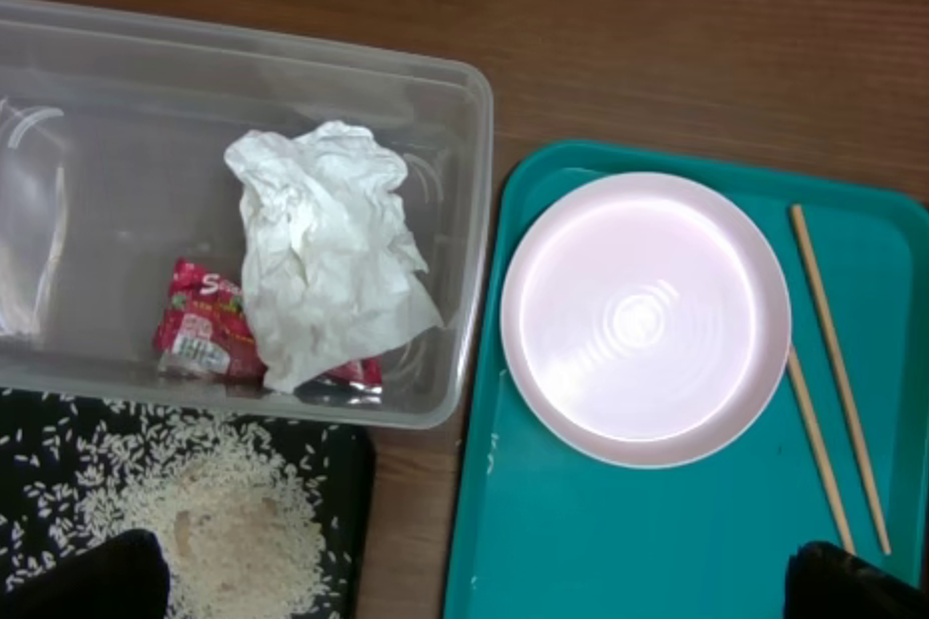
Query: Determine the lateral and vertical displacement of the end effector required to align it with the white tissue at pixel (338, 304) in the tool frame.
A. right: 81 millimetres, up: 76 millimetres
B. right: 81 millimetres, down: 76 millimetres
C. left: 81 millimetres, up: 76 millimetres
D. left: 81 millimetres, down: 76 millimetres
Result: D.
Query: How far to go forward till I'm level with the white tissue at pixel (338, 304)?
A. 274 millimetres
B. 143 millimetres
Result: A.
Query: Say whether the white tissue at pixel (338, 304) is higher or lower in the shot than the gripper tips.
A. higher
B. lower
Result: A.
